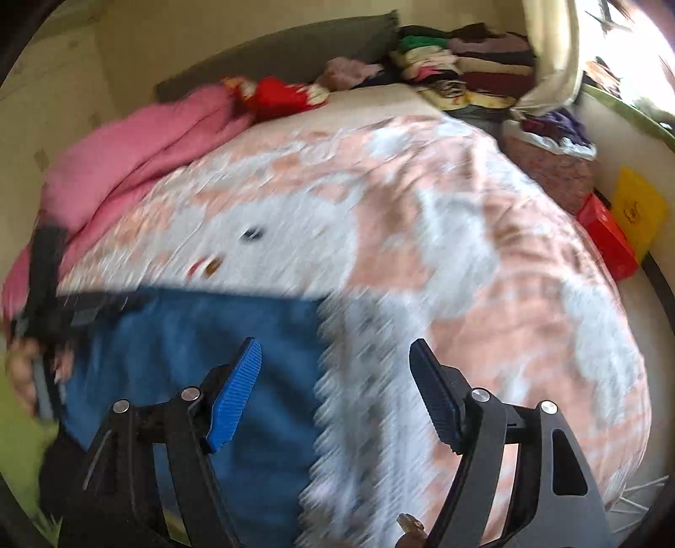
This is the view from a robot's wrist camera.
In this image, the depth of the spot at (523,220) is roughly 23 cm.
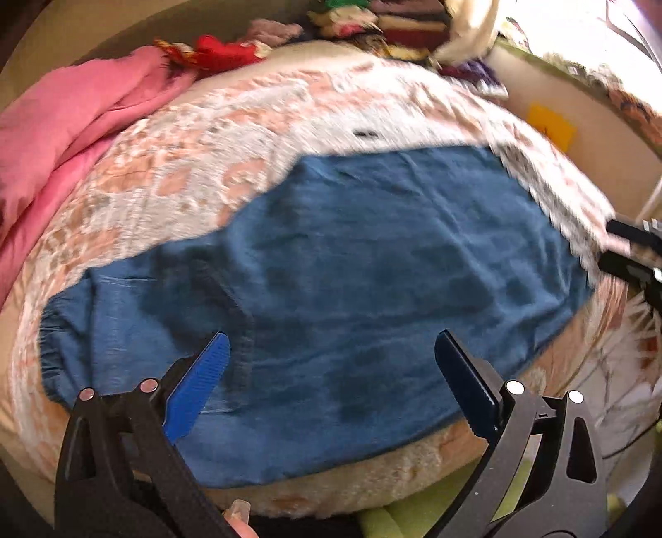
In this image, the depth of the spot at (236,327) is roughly 14 cm.
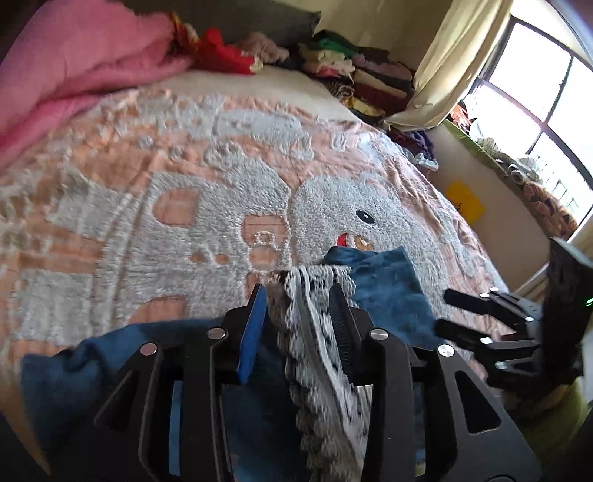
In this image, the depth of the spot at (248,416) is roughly 10 cm.
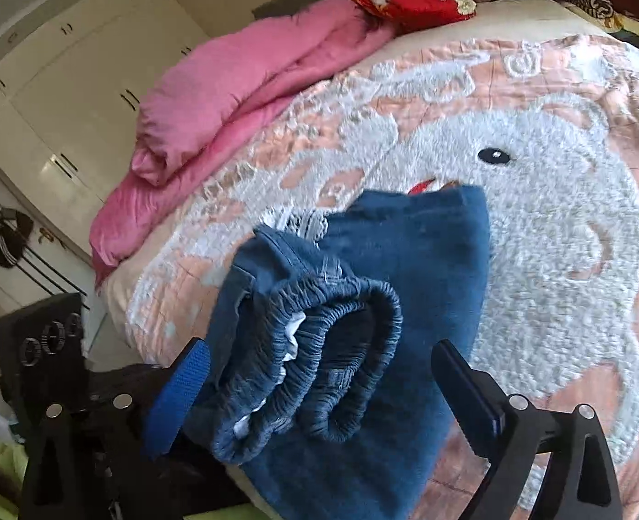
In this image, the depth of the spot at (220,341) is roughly 17 cm.
